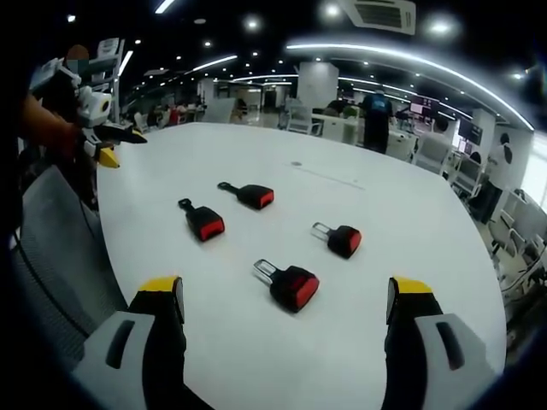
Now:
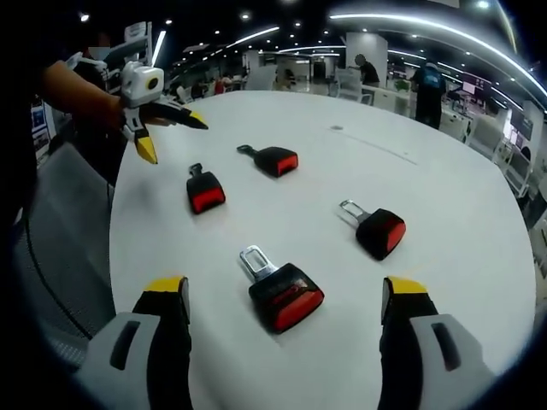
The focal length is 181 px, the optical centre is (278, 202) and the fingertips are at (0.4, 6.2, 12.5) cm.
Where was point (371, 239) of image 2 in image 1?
[339, 246]
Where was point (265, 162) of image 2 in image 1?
[247, 198]
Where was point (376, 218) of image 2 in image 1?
[340, 232]
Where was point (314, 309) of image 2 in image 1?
[314, 292]
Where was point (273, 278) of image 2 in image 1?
[285, 276]
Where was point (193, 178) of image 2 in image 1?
[191, 213]
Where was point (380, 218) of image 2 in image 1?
[343, 231]
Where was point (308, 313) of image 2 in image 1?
[311, 295]
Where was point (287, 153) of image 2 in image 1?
[265, 190]
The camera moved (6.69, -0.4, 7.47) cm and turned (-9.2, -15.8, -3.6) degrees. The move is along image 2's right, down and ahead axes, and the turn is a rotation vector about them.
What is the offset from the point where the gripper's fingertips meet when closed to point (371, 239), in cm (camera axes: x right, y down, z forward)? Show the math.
Match in image 1: (339, 246)
Lens distortion: too large to triangulate
Depth: about 17.5 cm
Right of the camera: about 10.0 cm
Down from the camera: about 4.0 cm
Offset = (right, down, depth) - fingertips = (10.0, 4.0, 17.5) - (0.4, 6.2, 12.5) = (9.6, -2.2, 5.0) cm
If I closed now, would that point be between the fingertips? no
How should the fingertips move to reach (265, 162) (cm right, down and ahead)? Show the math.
Match in image 1: (247, 198)
Lens distortion: small
With the camera's turn undone = (247, 198) rotated by (9.2, 15.8, 3.6) degrees = (299, 168)
Shift in x = 299 - 265 = 34 px
Pixels from centre = 299 - 278 = 21 px
Depth = (focal length * move right - pixels from centre * move ahead) / shift = (181 * 6.69 - 21 * 7.47) / 34 = (1210.89 - 156.87) / 34 = 1054.02 / 34 = 31.0 cm
Right of the camera: about -2.4 cm
Down from the camera: about -6.9 cm
Offset = (right, down, depth) - fingertips = (-2.4, -6.9, 31.0) - (0.4, 6.2, 12.5) = (-2.8, -13.1, 18.5) cm
If I closed now, would that point be between the fingertips? no
